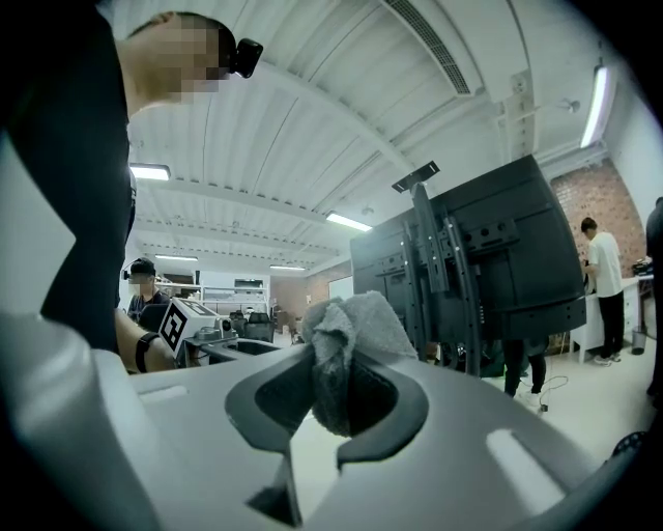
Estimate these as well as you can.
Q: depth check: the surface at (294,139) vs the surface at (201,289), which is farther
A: surface at (201,289)
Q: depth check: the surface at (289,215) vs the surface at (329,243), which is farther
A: surface at (329,243)
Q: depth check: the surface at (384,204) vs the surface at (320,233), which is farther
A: surface at (320,233)
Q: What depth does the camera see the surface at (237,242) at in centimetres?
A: 337
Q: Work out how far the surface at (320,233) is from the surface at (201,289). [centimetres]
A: 380
